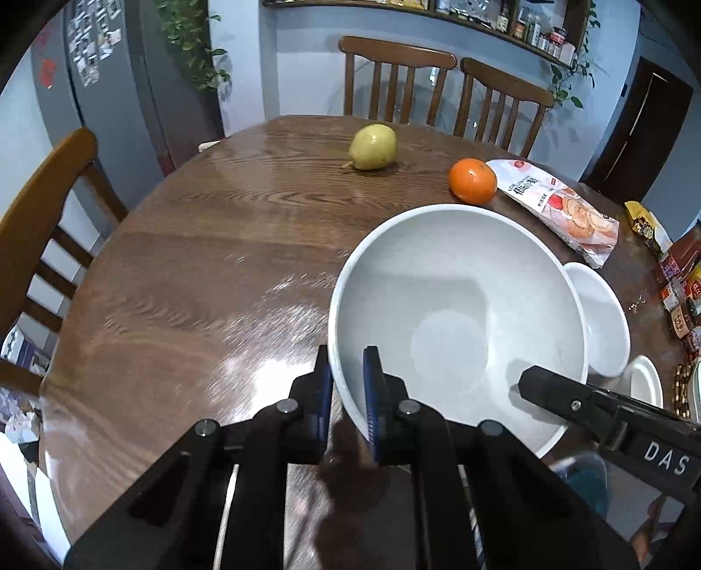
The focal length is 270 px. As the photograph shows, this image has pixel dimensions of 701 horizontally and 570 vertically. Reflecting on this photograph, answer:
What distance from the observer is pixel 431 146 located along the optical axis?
38.4cm

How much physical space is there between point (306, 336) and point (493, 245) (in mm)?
144

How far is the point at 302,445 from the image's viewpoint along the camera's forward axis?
0.220 ft

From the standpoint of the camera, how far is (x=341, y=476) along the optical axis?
14.1 cm

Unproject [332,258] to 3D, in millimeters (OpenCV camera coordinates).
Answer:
(-17, -25, 237)

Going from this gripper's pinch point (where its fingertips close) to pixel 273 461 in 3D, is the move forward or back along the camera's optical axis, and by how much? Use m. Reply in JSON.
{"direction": "back", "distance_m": 0.076}

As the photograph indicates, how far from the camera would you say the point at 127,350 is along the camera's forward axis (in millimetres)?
170

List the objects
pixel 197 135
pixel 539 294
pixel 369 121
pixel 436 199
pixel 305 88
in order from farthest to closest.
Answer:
pixel 305 88 → pixel 197 135 → pixel 369 121 → pixel 436 199 → pixel 539 294

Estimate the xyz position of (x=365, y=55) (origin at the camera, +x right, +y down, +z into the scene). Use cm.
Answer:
(5.1, -86.3, 73.0)

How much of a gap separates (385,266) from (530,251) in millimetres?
89

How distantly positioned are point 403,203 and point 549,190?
227mm

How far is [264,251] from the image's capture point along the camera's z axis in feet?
0.78

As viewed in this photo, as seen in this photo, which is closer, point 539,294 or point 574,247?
point 539,294

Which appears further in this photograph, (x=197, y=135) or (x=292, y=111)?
(x=292, y=111)

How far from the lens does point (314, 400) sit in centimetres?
8.3

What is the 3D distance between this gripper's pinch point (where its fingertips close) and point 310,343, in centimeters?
6.9

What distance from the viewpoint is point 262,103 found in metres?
0.95

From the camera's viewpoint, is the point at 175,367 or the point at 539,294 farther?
the point at 175,367

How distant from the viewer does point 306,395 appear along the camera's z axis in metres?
0.09

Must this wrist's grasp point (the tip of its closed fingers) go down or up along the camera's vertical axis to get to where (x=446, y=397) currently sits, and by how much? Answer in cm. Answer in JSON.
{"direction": "down", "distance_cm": 3.2}

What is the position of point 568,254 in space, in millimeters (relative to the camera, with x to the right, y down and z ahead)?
(292, -44, 275)

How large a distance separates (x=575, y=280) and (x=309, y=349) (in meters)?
0.26

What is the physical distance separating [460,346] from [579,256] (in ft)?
0.96

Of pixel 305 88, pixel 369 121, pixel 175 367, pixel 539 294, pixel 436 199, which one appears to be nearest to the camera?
pixel 539 294

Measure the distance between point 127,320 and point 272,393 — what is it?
0.16 m

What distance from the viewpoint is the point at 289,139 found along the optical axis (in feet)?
1.20

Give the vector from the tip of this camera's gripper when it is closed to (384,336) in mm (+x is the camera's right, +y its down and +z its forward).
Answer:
(18, -7, 15)
